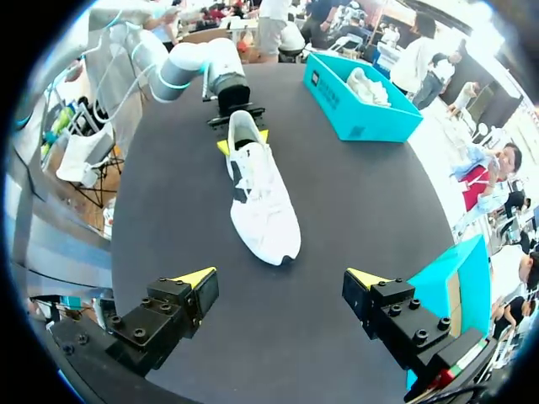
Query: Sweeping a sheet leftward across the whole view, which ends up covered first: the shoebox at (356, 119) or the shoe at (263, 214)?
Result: The shoebox.
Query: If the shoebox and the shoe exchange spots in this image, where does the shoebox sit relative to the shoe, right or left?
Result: Left.
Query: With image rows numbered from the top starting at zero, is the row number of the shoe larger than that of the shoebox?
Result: Yes.
